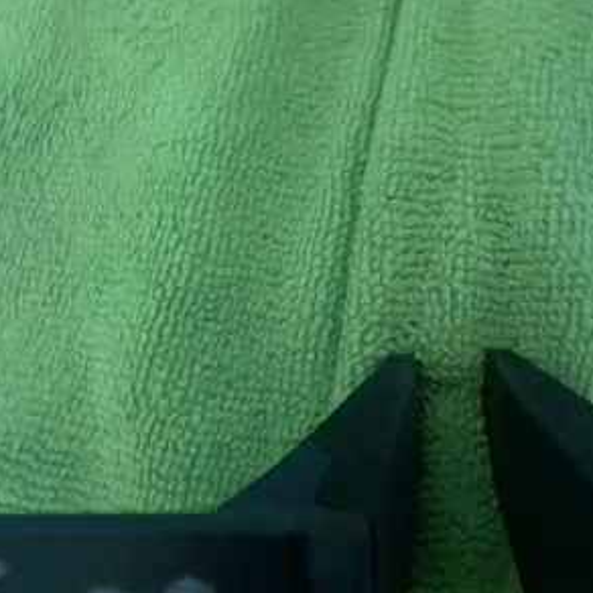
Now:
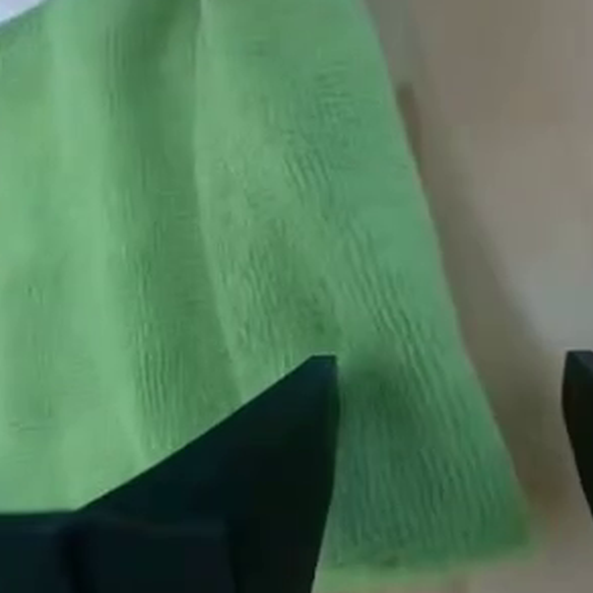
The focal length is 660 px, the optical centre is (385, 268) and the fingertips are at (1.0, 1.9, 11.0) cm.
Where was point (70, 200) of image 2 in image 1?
[121, 26]
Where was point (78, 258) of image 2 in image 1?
[100, 106]
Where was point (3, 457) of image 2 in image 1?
out of view
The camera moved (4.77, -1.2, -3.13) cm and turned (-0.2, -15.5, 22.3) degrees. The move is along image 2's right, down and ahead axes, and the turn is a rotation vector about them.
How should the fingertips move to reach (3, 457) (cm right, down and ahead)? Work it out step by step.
Same point in image 1: out of view, so can't triangulate
Depth by eye: about 18.2 cm
Right of the camera: about -10.7 cm
Down from the camera: about 5.3 cm
Offset = (right, down, depth) - fingertips = (-10.7, 5.3, 18.2) - (1.0, 1.9, 11.0) = (-11.7, 3.4, 7.2) cm
Between the fingers? no
